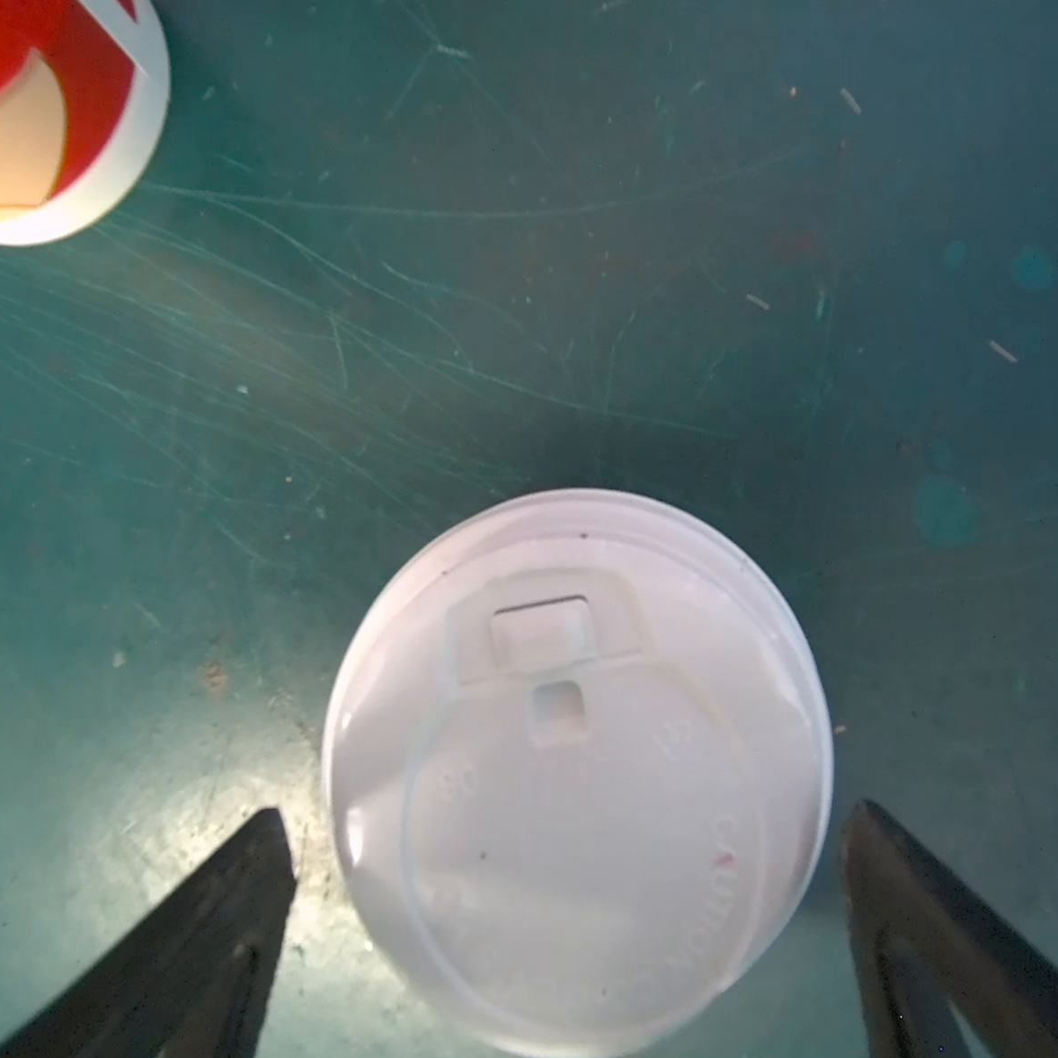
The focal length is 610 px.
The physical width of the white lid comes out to 0.09 m.
